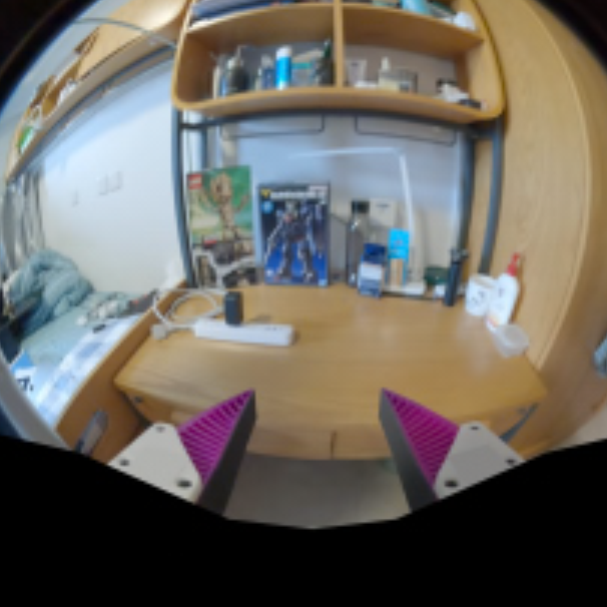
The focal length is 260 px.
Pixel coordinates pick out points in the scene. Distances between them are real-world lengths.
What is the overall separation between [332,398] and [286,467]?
763 millimetres

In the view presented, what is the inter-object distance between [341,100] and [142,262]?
3.385ft

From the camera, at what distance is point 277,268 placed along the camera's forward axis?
0.768 metres

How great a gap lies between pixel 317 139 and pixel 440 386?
768 millimetres

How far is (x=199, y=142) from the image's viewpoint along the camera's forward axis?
0.726 metres

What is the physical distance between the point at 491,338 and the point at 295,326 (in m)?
0.482

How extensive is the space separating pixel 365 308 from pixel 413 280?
0.649ft

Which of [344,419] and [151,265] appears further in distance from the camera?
[151,265]

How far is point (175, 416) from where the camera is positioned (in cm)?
42.7

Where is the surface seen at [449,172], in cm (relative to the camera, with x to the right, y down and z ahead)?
(48.4, -43.1, 69.7)

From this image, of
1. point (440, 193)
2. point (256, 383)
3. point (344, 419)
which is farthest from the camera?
point (440, 193)

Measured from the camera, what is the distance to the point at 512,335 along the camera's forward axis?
0.448 metres

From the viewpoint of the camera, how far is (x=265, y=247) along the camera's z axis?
73.8cm

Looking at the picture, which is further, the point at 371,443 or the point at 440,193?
the point at 440,193

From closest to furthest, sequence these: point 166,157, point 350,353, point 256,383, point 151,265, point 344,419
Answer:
point 344,419 → point 256,383 → point 350,353 → point 166,157 → point 151,265

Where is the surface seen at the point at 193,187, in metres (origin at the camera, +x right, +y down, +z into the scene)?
(-0.318, -0.327, 0.654)

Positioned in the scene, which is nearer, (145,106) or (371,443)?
(371,443)

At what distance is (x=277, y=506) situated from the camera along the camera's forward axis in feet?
2.550

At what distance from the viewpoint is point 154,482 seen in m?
0.058

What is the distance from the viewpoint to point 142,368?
46.7 centimetres

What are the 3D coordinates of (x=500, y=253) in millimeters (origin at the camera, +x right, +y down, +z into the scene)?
(541, -130, 563)

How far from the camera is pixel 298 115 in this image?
0.586 meters

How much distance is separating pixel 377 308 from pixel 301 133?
1.925 feet
